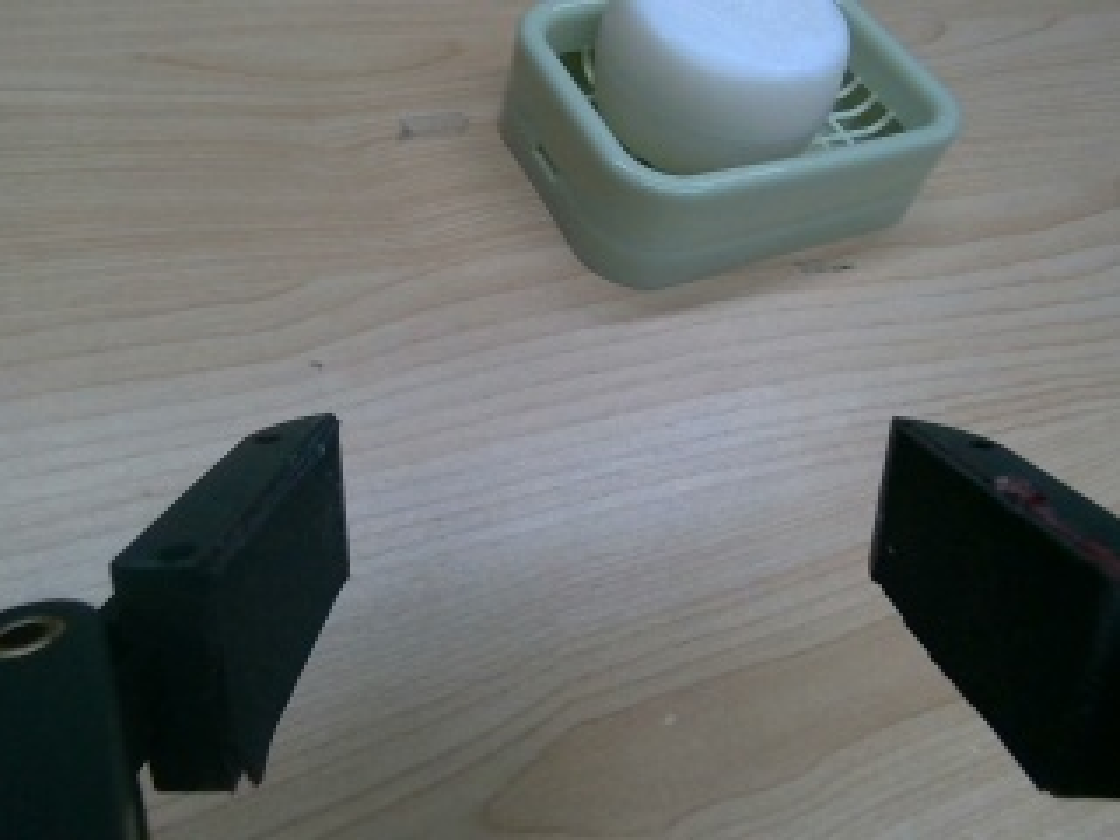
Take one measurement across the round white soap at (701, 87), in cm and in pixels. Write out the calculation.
True size ≈ 6.3 cm
Edge pixels: (596, 87), (841, 87)
Size in the image = 841 − 596 = 245 px
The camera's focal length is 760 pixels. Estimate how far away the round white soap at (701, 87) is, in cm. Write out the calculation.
Distance = focal length × true size ÷ size in the image = 760 × 6.3 ÷ 245 = 19.5 cm
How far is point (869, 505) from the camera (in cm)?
18.6
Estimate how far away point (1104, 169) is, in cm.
27.8
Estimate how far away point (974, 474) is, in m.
0.081
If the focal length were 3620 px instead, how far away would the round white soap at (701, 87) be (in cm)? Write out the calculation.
Distance = focal length × true size ÷ size in the image = 3620 × 6.3 ÷ 245 = 93.1 cm
